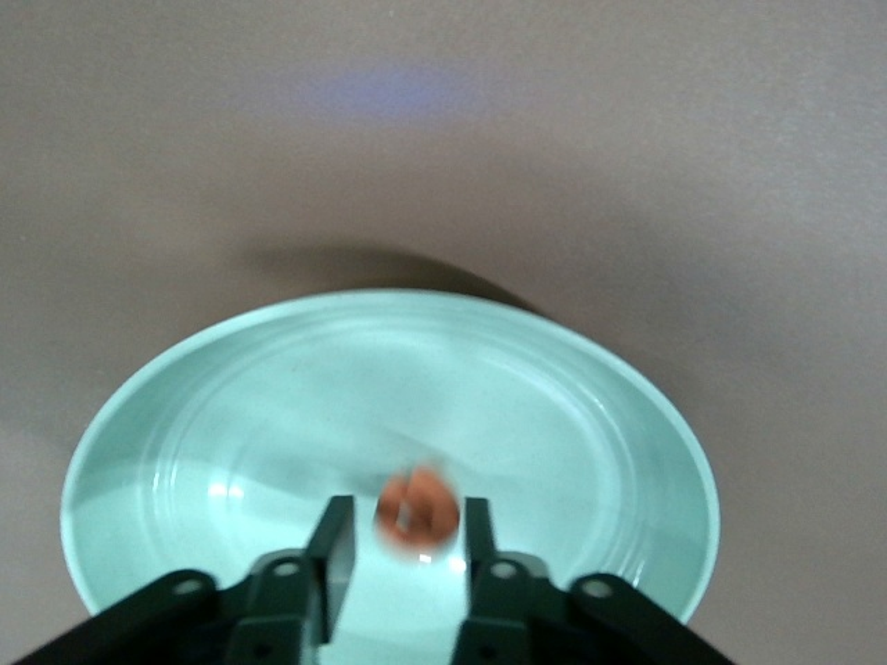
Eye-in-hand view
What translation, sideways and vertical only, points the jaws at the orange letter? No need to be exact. right by 2 mm, then up by 9 mm
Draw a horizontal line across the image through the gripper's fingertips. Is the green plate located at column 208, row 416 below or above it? above
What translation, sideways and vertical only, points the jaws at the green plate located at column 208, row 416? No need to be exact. left by 59 mm, then up by 36 mm
